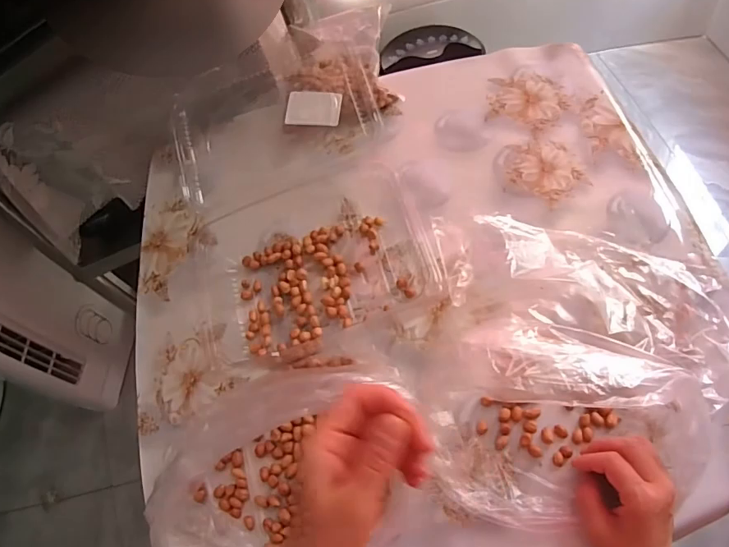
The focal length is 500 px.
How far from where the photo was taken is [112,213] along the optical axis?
0.784m

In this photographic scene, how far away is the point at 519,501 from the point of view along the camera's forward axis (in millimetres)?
375

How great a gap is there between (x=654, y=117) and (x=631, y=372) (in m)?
1.140

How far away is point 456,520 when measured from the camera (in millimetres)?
388

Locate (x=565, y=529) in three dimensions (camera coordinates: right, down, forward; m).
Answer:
(0.165, 0.219, 0.363)

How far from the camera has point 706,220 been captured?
1.690 m

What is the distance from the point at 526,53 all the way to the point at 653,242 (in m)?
0.319

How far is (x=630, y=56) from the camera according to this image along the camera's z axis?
50.45 inches

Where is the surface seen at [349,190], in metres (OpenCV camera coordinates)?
(-0.018, -0.092, 0.558)

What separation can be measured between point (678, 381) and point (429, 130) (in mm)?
394

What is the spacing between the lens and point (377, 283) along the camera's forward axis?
50.1 cm

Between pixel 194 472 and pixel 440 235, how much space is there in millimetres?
307

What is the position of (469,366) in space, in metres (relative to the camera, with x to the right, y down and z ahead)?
(0.078, 0.070, 0.368)

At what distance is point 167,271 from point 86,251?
14.45 inches

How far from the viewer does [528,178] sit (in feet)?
1.701

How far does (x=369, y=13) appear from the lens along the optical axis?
55.4cm

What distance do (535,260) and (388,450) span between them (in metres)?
0.244

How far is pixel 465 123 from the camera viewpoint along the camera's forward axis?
57.0 cm
